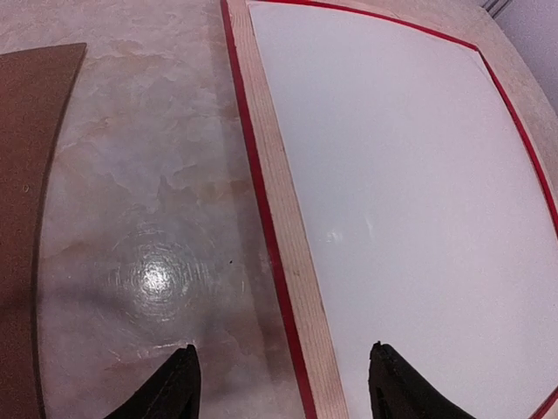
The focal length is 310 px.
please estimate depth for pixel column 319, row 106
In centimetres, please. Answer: Approx. 20.5 centimetres
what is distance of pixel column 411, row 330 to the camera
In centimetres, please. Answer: Approx. 16.7 centimetres
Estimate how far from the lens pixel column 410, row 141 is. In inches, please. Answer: Approx. 8.6 inches
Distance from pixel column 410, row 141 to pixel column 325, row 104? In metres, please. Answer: Approx. 0.072 metres
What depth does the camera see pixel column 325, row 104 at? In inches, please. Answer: Approx. 8.2 inches
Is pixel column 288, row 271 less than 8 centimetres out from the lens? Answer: No
